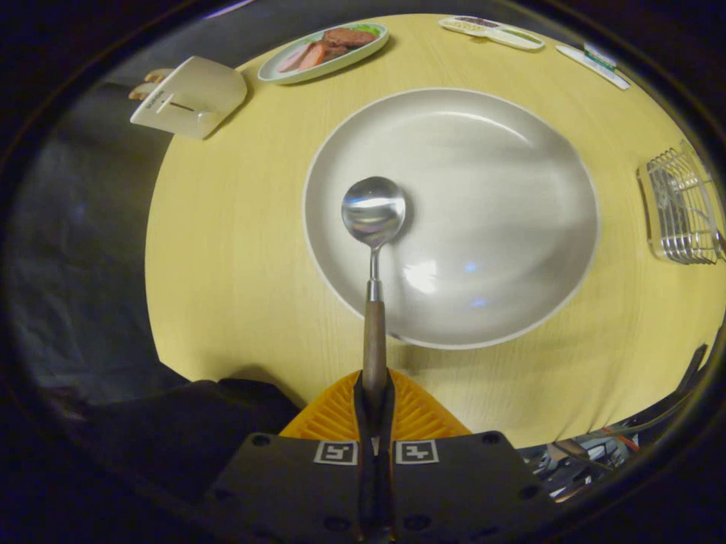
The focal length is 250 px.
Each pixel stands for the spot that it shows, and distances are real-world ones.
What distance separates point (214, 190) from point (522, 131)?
13.50 inches

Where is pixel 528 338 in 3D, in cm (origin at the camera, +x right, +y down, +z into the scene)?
(12.0, 5.4, 14.5)

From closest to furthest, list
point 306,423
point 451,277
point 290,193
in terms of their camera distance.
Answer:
1. point 306,423
2. point 451,277
3. point 290,193

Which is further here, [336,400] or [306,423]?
[336,400]

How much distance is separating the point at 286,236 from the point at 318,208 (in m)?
0.052

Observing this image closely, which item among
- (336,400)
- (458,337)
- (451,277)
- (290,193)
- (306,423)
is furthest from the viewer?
(290,193)

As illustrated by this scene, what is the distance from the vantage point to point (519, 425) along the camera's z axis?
0.138 m

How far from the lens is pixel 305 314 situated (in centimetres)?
20.7

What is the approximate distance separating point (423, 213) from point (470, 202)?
0.118 ft

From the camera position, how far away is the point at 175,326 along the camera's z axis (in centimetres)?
28.8

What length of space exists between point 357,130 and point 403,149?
0.043 metres

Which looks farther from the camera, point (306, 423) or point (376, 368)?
point (376, 368)

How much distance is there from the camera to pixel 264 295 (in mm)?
223

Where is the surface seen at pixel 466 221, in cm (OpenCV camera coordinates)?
(7.3, -4.2, 16.4)

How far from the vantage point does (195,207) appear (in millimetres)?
279

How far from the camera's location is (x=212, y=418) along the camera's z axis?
0.445ft

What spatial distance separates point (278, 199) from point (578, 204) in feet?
0.841

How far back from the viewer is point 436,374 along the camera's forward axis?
0.549 ft

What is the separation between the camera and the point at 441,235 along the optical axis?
17.0 cm

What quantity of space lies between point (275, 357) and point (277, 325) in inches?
1.49

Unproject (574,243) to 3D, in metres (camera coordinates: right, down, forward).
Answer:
(0.144, -0.025, 0.123)

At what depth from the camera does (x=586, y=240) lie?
114 mm

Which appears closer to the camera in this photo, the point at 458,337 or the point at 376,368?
the point at 376,368
